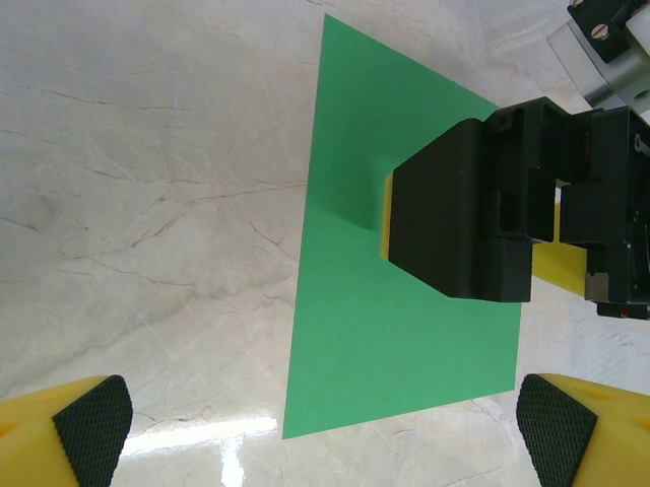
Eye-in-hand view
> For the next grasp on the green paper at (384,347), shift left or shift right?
right
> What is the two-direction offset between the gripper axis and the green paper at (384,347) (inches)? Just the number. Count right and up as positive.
[1.3, -2.6]
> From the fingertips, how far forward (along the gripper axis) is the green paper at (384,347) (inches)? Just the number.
3.7
